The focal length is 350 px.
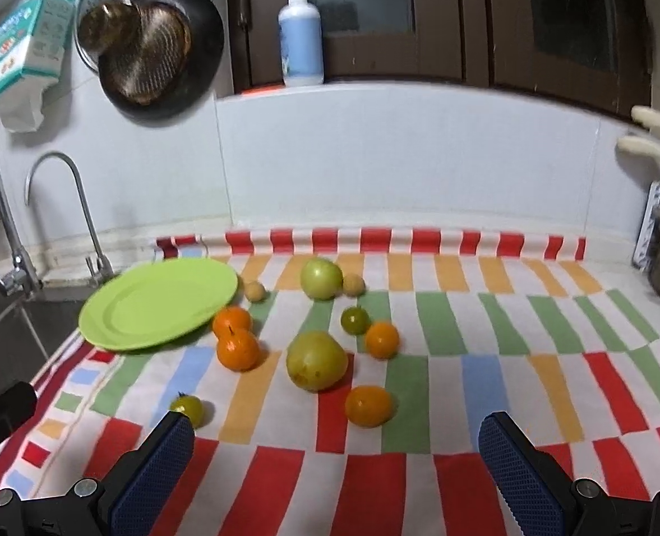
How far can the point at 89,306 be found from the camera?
0.380 meters

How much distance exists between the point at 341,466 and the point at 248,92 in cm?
50.9

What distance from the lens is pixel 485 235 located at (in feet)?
1.538

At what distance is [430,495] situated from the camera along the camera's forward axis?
17.9cm

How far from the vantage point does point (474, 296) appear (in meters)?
0.388

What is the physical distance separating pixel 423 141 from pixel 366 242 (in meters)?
0.169

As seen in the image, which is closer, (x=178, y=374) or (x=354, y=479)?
(x=354, y=479)

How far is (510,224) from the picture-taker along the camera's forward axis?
0.476m

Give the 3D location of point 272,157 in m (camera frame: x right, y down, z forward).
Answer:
(-0.084, -0.162, 0.483)

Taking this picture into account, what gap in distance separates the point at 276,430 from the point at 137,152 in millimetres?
497

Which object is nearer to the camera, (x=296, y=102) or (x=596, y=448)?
(x=596, y=448)

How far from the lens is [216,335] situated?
32.9cm

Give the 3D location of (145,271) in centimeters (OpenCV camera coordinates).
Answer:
(-27.6, -0.1, 46.7)

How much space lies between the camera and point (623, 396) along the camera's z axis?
220 mm

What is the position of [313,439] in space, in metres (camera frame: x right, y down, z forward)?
(-0.012, 0.124, 0.229)

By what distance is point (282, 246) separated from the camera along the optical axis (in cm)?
52.2

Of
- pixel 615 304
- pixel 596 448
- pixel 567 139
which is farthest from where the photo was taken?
pixel 567 139

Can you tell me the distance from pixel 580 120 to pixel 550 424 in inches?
17.35

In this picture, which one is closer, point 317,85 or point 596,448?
point 596,448

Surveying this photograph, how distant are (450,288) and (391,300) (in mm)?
81

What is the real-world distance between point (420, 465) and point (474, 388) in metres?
0.091

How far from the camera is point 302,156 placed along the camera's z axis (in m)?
0.478

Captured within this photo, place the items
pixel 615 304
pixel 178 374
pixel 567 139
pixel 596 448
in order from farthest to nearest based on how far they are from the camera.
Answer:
1. pixel 567 139
2. pixel 615 304
3. pixel 178 374
4. pixel 596 448
